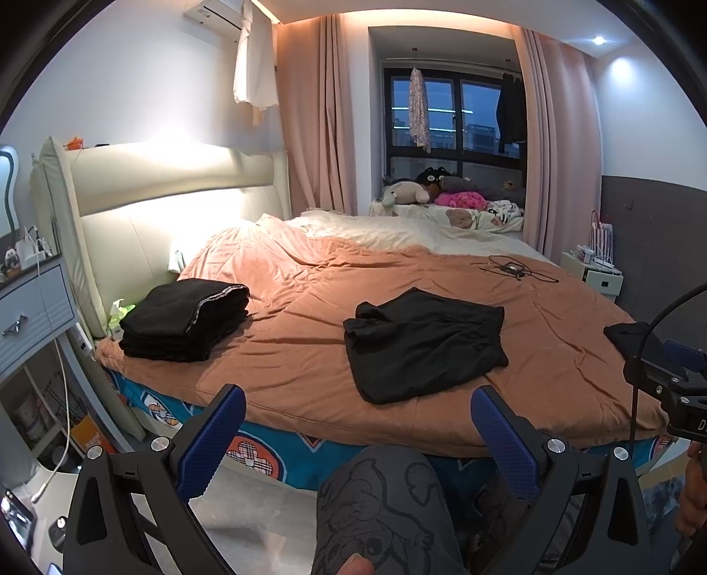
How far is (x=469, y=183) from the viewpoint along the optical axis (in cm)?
175.4

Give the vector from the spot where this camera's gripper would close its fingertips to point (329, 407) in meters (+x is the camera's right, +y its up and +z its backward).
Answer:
(-0.035, -0.119, -0.253)

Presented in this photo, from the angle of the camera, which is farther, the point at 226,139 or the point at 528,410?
the point at 226,139

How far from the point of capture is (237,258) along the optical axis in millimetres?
867

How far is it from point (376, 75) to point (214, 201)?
1.683 meters

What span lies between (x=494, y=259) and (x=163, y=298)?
47.94 inches

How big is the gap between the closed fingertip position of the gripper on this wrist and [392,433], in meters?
0.270

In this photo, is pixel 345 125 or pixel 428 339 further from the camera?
pixel 345 125

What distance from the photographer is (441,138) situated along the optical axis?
6.834 ft

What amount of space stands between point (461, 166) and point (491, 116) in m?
0.634

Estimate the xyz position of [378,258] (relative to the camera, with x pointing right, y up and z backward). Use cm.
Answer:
(9.8, 18.0, -106.2)

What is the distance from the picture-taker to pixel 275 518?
0.526 meters

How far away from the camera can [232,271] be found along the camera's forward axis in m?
0.820

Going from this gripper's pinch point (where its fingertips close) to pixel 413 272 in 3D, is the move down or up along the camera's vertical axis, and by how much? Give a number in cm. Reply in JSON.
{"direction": "up", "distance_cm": 14.7}

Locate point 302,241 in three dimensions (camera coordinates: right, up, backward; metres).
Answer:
(-0.224, 0.275, -1.149)

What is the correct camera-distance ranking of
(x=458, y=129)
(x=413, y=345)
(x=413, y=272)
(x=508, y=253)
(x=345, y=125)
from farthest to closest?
(x=458, y=129) > (x=345, y=125) > (x=508, y=253) > (x=413, y=272) > (x=413, y=345)

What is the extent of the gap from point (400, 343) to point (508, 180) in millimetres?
2410

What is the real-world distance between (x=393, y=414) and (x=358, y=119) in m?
1.876

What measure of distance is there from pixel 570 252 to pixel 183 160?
7.737ft

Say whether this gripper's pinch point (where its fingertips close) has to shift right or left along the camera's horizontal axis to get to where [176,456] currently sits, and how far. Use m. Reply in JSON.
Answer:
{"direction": "left", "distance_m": 0.056}

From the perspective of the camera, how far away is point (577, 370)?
1.346 feet

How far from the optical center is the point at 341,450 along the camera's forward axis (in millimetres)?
379

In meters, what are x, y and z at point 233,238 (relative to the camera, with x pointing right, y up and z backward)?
(-0.457, 0.252, -0.940)

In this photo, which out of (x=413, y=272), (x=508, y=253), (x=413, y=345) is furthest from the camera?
(x=508, y=253)

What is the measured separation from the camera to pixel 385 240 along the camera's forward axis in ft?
3.952

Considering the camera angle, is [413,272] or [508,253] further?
[508,253]

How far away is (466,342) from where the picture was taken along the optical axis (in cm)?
48.7
